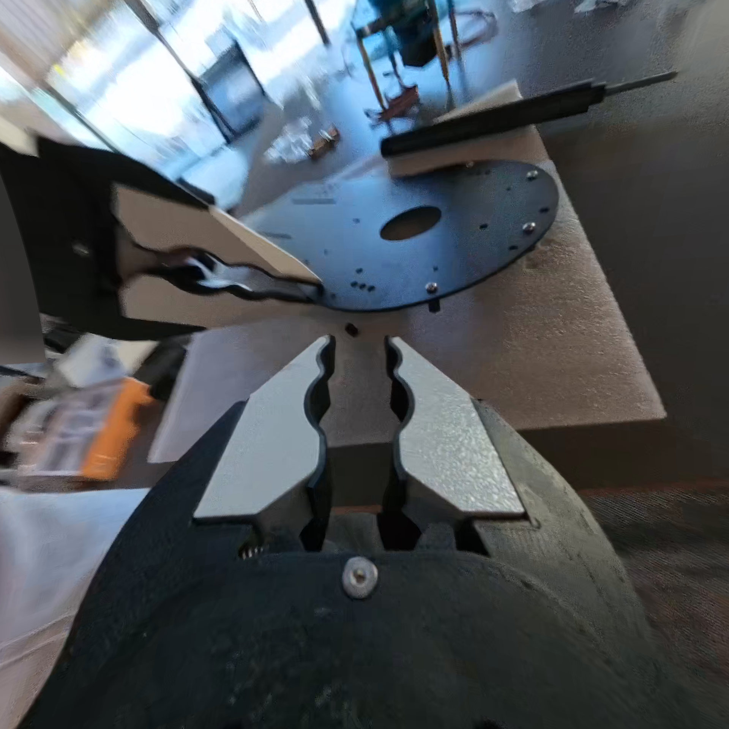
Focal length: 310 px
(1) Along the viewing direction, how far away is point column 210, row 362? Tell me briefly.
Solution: Depth: 26.3 centimetres.
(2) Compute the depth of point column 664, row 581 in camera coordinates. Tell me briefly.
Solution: It's about 75.7 centimetres away.
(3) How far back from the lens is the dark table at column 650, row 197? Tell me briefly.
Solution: Looks like 15.7 centimetres.
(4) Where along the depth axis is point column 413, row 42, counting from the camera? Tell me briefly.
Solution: Its depth is about 27.0 centimetres.
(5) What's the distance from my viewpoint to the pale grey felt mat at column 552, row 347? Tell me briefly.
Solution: The depth is 14.4 centimetres.
